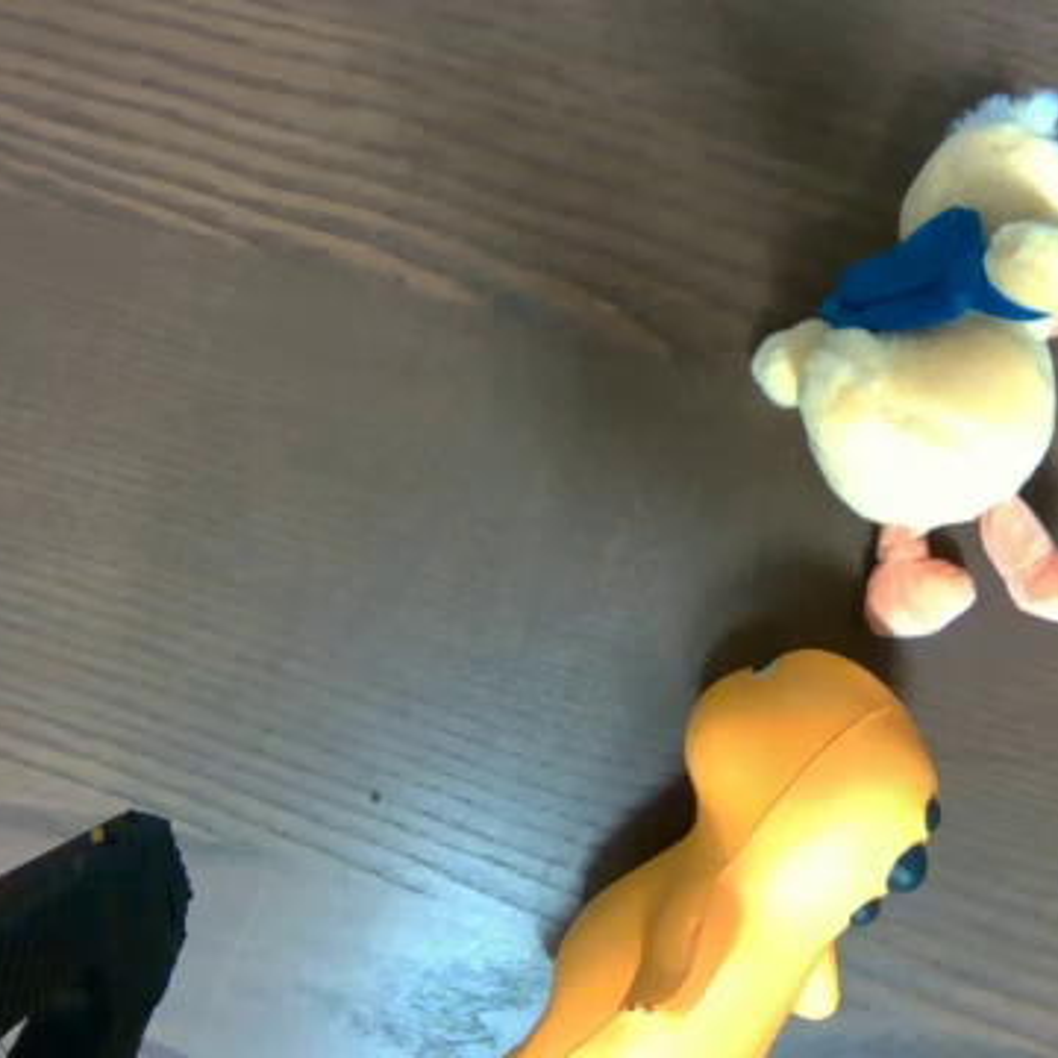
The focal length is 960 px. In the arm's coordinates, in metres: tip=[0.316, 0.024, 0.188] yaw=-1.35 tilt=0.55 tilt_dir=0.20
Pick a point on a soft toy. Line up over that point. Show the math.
Soft toy: at (915, 377)
Where the gripper would land: (605, 701)
Gap right in the picture: about 0.077 m
Gap up in the picture: about 0.086 m
Picture right, in the arm's axes = (cos(yaw), sin(yaw)) = (cos(-1.35), sin(-1.35)) = (0.219, -0.976)
Picture up, in the arm's axes = (-sin(yaw), cos(yaw)) = (0.976, 0.219)
Move = gap right * picture right + gap up * picture up = 0.077 * (0.219, -0.976) + 0.086 * (0.976, 0.219) = (0.101, -0.056) m
Goal = tip + move = (0.316, 0.024) + (0.101, -0.056) = (0.417, -0.032) m
Length of the move = sqrt(0.101^2 + (-0.056)^2) = 0.115 m
Lined up before the move (within 0.02 m)? 0.115 >= 0.02, so no
